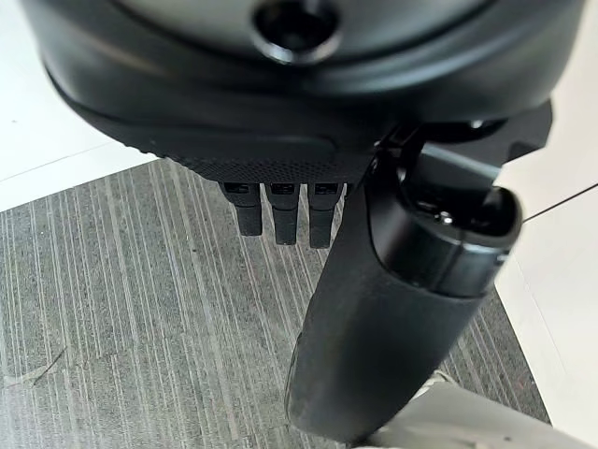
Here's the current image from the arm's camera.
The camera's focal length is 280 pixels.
camera to the spot at (237, 381) distance pls
A: 32.7 centimetres B: 52.1 centimetres C: 82.9 centimetres

B: 52.1 centimetres

Determine whether the spot at (503, 425) is positioned at a distance of less than 5.7 centimetres from the camera.
A: No B: Yes

A: No

Estimate the camera's range to the spot at (132, 239).
A: 100.9 centimetres B: 58.0 centimetres

B: 58.0 centimetres

what is distance of the spot at (436, 366) to the camera
A: 7.0 centimetres B: 4.6 centimetres

A: 7.0 centimetres

